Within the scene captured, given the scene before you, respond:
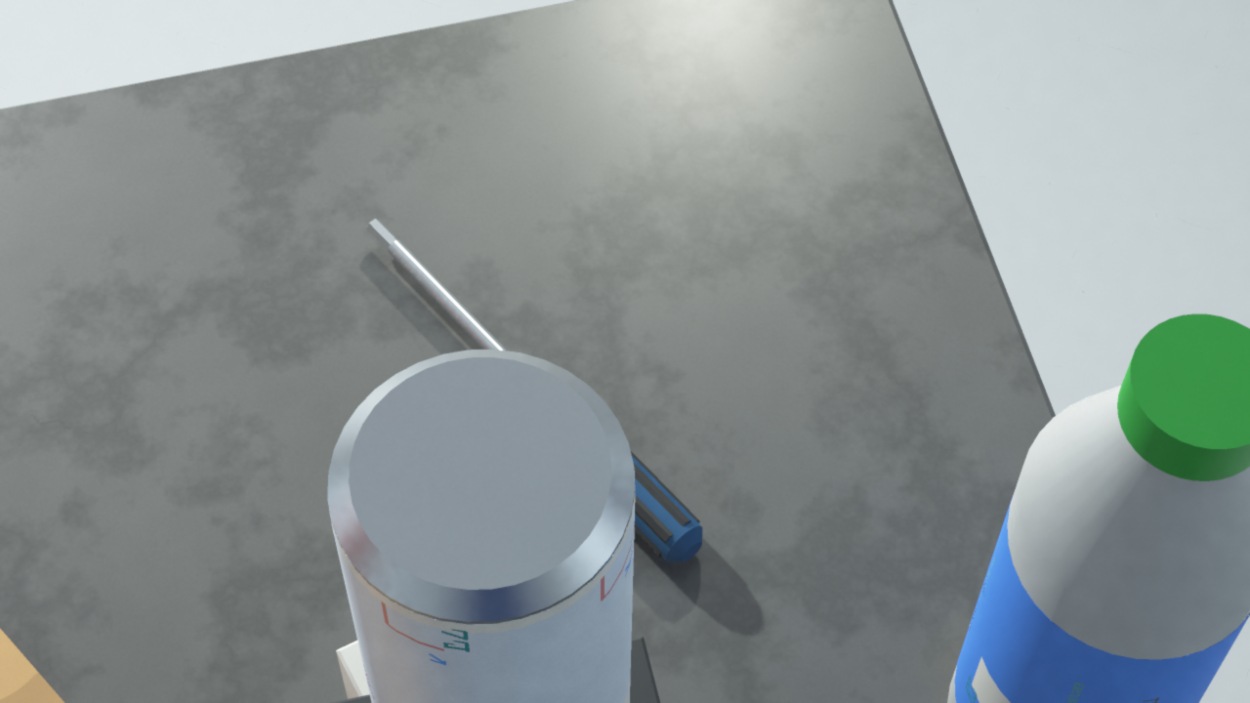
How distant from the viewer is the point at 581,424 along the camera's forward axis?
40.0 centimetres

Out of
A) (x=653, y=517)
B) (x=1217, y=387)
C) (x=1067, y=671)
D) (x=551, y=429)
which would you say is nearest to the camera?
(x=551, y=429)

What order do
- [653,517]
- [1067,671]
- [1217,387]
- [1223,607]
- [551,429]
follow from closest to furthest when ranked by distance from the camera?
[551,429] → [1217,387] → [1223,607] → [1067,671] → [653,517]

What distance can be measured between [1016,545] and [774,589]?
123 mm

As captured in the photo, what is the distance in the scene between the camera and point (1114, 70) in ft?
5.796

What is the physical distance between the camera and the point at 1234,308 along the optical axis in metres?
1.658

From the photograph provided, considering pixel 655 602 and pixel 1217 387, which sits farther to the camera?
pixel 655 602

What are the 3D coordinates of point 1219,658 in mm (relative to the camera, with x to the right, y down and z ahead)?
(129, 67, 504)

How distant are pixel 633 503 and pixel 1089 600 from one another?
124 mm

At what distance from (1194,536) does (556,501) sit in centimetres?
14.2

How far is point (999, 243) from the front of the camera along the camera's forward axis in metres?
1.685

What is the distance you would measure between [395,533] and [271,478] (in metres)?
0.239

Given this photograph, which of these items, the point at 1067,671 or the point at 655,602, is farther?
the point at 655,602

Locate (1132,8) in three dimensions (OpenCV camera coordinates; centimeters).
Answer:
(39.4, -26.7, 179.8)

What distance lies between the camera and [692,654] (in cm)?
59.7

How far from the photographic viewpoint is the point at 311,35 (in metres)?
1.778

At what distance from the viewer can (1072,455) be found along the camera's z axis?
1.549ft

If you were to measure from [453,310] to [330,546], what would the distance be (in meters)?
0.075

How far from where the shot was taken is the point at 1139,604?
1.543ft

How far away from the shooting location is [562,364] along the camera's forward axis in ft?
2.103

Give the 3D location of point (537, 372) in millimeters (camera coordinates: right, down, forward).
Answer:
(-15, 4, 406)

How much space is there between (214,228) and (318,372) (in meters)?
0.058

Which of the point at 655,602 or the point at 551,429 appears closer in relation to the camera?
the point at 551,429
